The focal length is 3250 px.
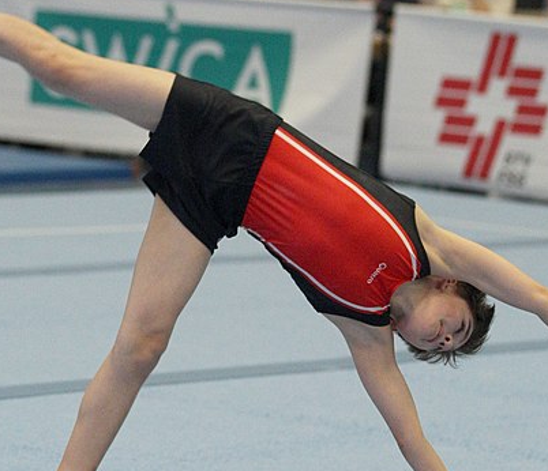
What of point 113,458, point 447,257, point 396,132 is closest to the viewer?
point 447,257

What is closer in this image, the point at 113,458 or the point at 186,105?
the point at 186,105

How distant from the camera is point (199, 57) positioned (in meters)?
16.4

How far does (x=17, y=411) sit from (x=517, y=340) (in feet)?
8.35

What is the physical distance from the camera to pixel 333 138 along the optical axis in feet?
52.9

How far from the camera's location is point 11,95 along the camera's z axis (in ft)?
56.8

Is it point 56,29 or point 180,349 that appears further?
point 56,29

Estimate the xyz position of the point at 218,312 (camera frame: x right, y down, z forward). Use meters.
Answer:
(-0.18, 0.25, 10.69)

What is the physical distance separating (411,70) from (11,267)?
4.29 meters

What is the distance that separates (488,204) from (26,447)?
8051 mm

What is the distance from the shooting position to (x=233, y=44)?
53.4 ft

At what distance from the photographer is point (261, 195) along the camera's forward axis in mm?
5996

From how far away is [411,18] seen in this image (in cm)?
1576

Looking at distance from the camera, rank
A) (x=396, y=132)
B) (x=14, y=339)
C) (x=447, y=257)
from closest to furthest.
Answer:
1. (x=447, y=257)
2. (x=14, y=339)
3. (x=396, y=132)

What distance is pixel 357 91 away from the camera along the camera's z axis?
15.9m

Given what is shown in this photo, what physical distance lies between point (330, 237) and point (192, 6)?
1054 centimetres

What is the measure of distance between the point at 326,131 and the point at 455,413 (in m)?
7.76

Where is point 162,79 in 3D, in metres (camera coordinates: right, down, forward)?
(-0.21, -0.29, 6.00)

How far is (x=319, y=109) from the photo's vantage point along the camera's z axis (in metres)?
16.1

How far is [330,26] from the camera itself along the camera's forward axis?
16109 mm

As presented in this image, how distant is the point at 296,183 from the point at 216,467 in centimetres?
147

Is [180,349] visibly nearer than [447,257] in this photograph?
No

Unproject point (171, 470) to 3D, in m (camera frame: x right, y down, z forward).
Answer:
(-0.23, 0.53, 7.25)
